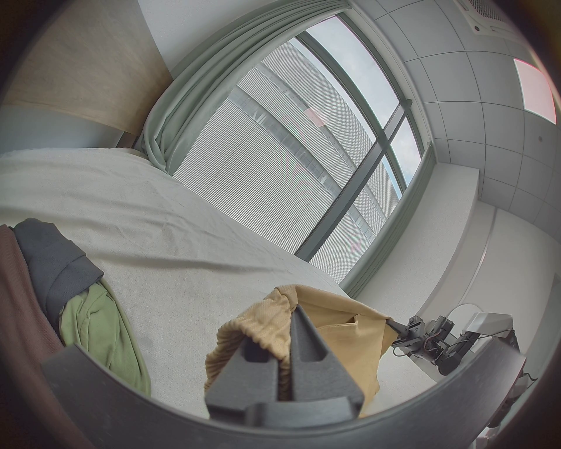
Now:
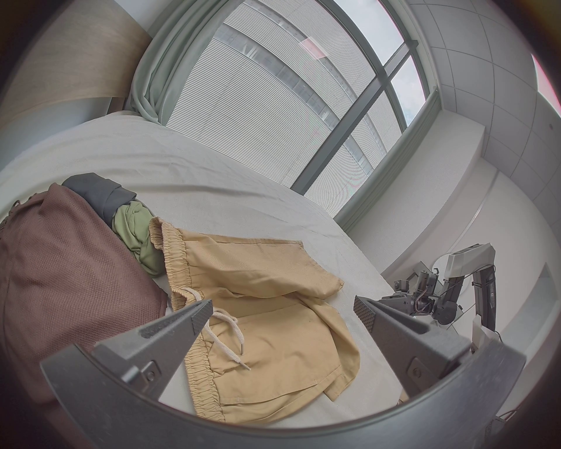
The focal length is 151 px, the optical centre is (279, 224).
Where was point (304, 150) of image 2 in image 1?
[309, 216]
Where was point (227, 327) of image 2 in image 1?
out of view
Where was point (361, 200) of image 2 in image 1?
[366, 265]
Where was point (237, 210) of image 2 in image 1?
[242, 297]
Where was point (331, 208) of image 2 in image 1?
[335, 275]
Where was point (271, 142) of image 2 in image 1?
[277, 208]
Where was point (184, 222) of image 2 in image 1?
[170, 323]
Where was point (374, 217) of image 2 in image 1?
[380, 281]
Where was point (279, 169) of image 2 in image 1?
[283, 235]
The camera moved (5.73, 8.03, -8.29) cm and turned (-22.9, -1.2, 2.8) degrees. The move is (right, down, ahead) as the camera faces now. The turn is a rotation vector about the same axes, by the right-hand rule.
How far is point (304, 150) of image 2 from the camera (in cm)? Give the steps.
Same point in image 1: (309, 216)
Lens distortion: too large to triangulate
Depth by eye ≈ 133.6 cm
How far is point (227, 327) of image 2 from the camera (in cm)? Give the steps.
Same point in image 1: out of view, so can't triangulate
Depth by eye ≈ 18.3 cm
